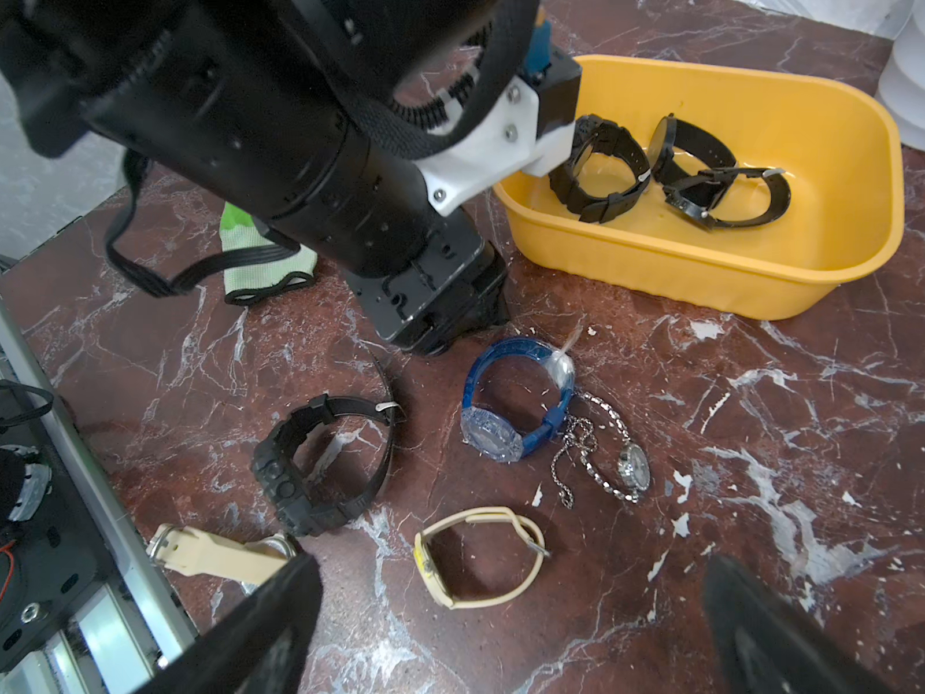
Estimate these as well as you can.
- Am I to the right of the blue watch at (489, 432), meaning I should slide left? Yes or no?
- Yes.
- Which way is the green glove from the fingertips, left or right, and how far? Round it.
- 0.21 metres left, approximately.
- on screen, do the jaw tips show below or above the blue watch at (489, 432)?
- In the photo, the jaw tips are below the blue watch at (489, 432).
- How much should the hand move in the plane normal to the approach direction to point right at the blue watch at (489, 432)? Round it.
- Go 0.01 metres left and 0.05 metres down.
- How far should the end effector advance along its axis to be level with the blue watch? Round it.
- Close to 0.12 metres.
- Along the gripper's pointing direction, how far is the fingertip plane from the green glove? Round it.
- 0.24 metres more.
